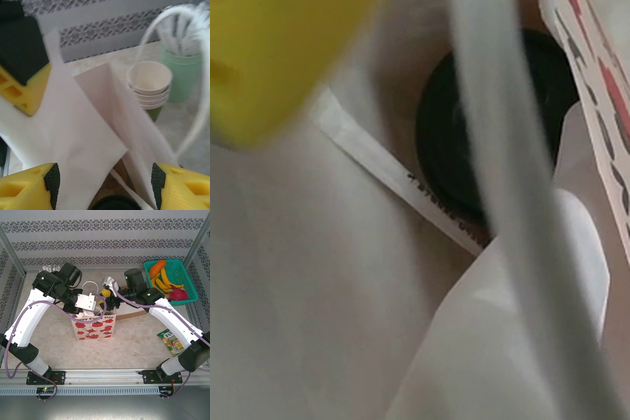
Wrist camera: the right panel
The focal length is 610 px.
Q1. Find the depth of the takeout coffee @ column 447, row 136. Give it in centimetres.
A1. 27.2 cm

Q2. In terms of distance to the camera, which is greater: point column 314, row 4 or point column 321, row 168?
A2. point column 321, row 168

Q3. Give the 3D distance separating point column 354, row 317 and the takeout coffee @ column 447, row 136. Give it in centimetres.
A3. 9.0 cm

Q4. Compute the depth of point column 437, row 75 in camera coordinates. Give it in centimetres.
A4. 27.8 cm

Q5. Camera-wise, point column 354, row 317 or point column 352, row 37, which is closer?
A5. point column 352, row 37

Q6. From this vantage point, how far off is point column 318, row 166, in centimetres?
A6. 24.9 cm

